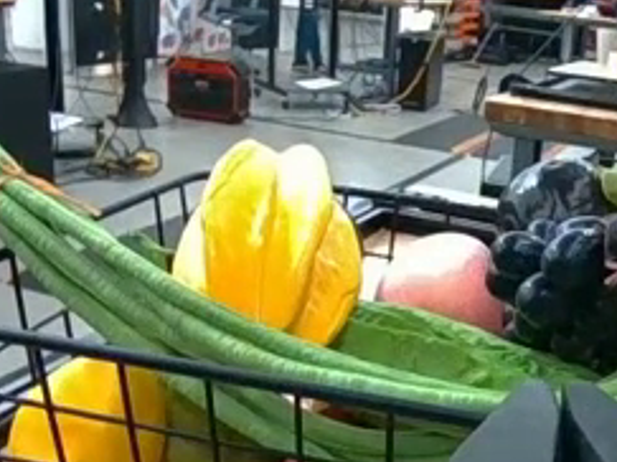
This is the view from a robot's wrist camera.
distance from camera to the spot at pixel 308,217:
0.326 m
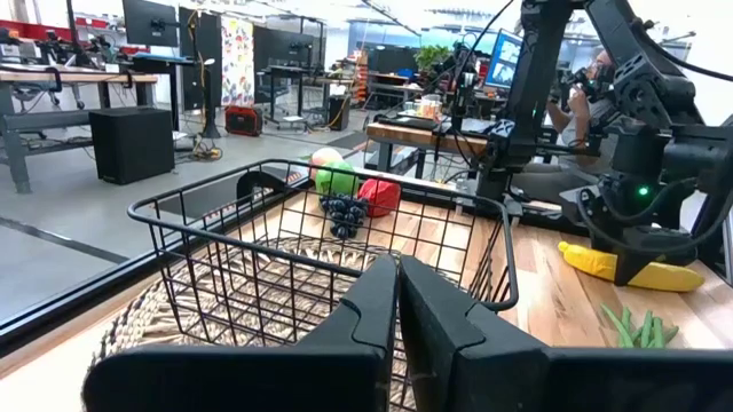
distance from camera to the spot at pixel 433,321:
0.069 m
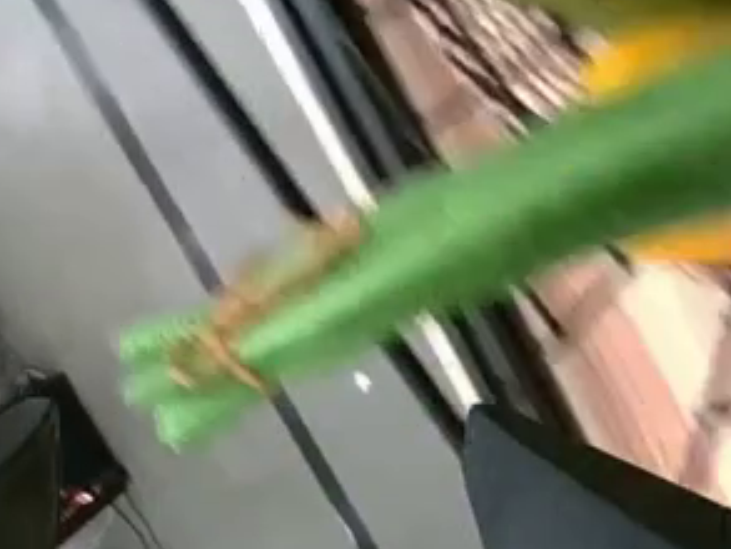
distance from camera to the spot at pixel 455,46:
0.260 m
